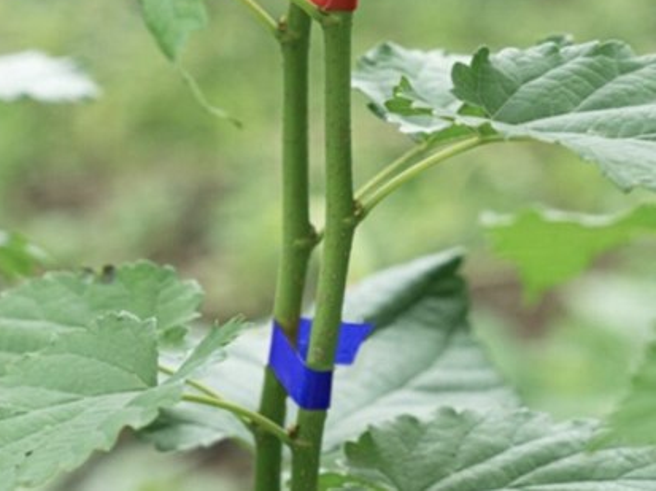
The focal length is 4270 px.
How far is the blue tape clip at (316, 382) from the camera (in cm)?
115.9
